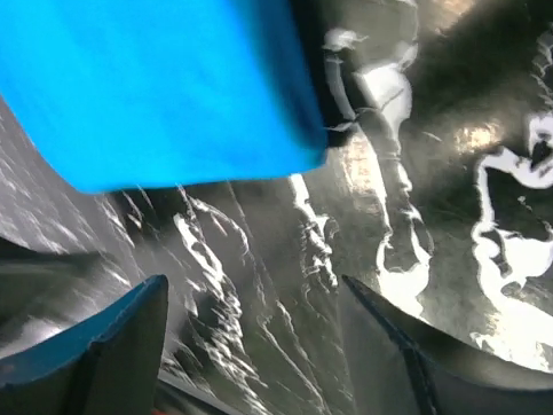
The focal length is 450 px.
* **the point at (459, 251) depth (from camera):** 15 cm
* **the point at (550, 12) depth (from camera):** 10 cm
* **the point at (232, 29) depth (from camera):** 13 cm
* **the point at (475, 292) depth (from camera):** 15 cm
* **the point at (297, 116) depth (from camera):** 14 cm
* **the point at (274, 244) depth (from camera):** 21 cm
